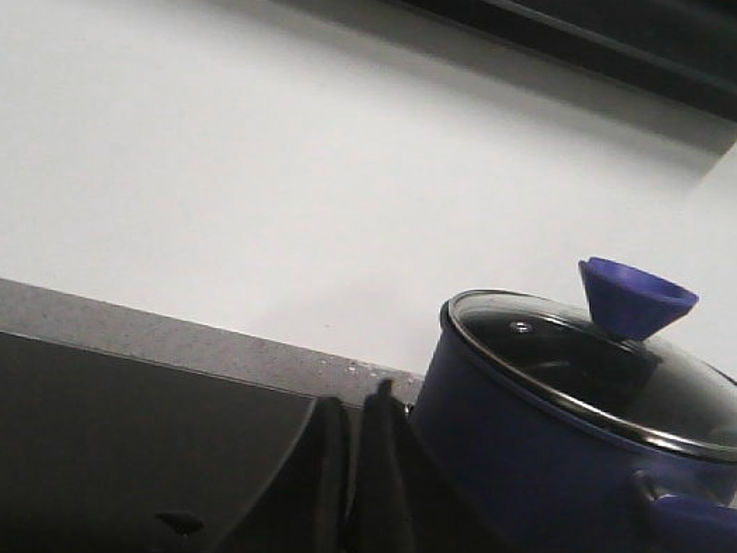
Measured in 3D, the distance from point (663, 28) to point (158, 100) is 387mm.
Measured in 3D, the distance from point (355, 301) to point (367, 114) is 164mm.
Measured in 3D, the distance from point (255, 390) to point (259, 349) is 73mm.
